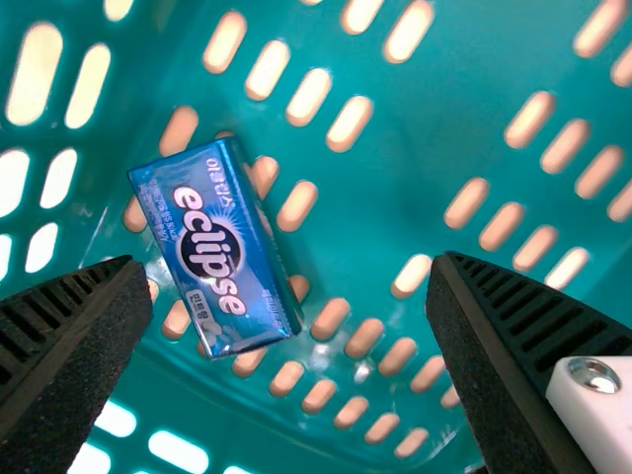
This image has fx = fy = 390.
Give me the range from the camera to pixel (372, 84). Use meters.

0.143 meters

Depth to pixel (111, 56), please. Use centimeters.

11.2 centimeters

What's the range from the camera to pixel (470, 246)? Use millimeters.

160 millimeters

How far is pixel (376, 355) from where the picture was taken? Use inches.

6.9 inches

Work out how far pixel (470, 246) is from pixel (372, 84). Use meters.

0.077 meters

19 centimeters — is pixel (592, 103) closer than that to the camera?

yes

